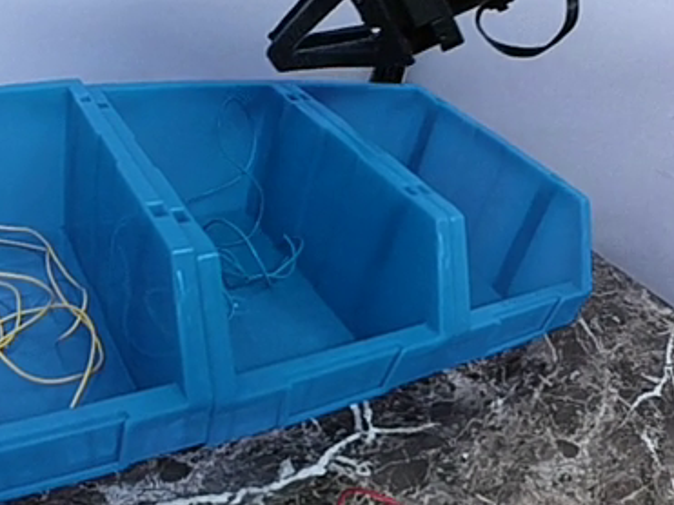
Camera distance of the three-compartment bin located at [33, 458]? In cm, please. Roughly 22.3 cm.
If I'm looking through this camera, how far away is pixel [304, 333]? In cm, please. Somewhere near 40.2 cm.
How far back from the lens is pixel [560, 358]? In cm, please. Somewhere near 45.4 cm.
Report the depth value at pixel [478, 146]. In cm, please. 49.9 cm, roughly.
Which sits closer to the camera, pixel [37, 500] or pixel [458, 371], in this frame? It's pixel [37, 500].
